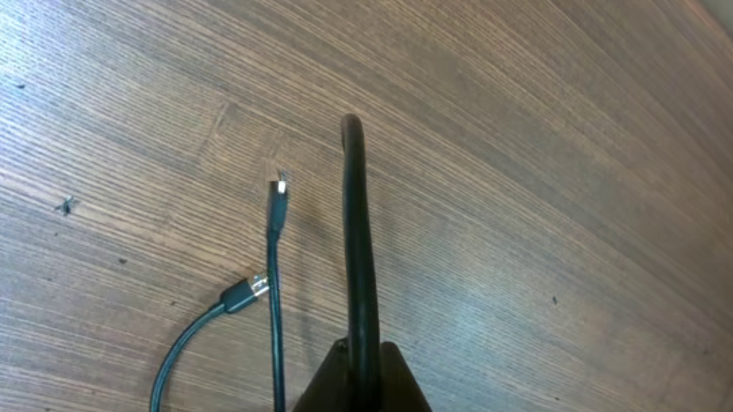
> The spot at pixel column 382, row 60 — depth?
roughly 29 cm
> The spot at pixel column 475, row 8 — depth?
roughly 31 cm
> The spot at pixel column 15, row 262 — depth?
roughly 23 cm
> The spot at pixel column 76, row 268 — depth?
roughly 24 cm
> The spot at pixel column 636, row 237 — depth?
roughly 39 cm
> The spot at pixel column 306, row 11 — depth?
roughly 27 cm
